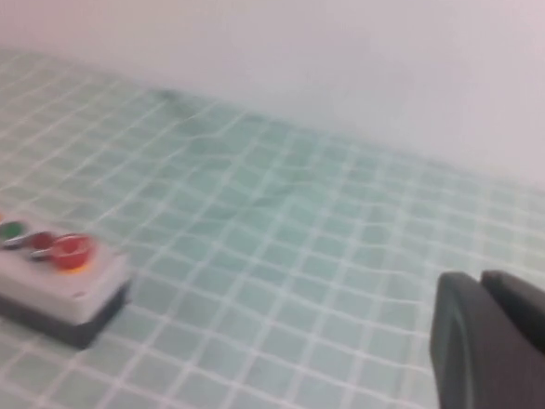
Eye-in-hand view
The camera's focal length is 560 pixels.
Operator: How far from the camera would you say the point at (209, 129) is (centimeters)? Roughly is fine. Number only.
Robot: 83
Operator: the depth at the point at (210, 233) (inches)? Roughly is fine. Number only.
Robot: 25
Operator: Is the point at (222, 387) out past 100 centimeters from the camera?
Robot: no
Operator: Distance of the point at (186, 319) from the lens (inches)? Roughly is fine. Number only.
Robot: 21
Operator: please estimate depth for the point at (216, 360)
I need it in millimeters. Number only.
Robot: 511
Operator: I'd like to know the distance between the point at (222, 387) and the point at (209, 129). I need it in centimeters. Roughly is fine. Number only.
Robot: 44
